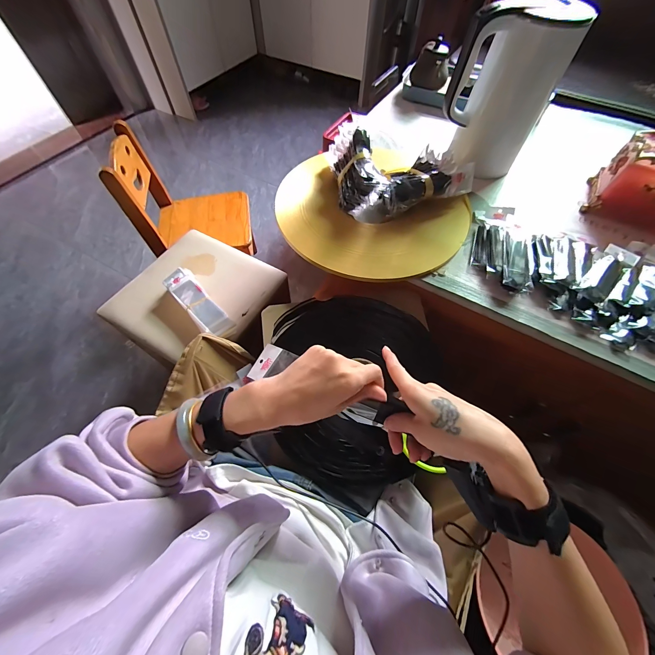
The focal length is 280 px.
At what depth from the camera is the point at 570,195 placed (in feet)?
2.06

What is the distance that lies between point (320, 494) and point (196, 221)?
0.91 m

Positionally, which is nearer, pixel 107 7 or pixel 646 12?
pixel 646 12

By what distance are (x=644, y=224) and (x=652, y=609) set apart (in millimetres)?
698

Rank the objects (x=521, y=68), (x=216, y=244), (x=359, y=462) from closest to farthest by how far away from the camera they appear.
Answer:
(x=359, y=462)
(x=521, y=68)
(x=216, y=244)

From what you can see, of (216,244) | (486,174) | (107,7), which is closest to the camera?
(486,174)

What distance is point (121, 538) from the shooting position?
213 millimetres

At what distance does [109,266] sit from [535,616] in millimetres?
1542

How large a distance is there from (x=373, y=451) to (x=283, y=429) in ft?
0.44

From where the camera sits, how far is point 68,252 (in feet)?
3.97

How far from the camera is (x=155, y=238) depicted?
0.85 meters

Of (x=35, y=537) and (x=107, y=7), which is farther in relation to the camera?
(x=107, y=7)

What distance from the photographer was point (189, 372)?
1.530ft

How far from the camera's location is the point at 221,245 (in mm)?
780

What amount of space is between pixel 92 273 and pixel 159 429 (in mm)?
1261

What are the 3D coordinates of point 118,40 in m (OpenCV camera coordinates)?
(-1.233, -1.694, 1.684)

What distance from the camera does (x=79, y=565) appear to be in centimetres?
18.6

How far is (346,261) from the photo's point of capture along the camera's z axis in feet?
1.63

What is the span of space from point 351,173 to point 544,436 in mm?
711

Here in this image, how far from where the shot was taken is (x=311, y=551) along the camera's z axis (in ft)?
1.07

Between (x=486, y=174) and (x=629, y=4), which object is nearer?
(x=486, y=174)

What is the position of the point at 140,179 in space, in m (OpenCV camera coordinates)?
(-0.542, -0.428, 0.826)

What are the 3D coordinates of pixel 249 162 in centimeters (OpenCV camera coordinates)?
(-43.3, -92.0, 158.7)
